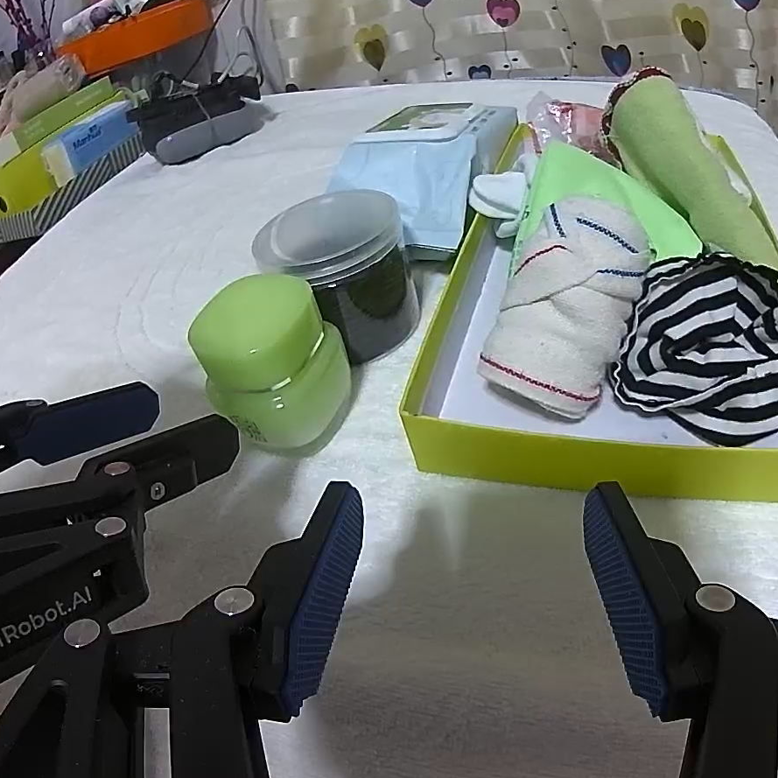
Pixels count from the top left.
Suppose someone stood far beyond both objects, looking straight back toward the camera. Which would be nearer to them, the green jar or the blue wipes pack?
the blue wipes pack
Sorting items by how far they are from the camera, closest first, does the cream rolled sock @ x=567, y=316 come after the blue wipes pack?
no
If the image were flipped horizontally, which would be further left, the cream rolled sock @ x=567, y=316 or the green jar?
the cream rolled sock
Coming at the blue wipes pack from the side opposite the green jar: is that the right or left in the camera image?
right
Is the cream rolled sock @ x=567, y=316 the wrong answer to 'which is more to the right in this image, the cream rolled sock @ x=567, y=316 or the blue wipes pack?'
no
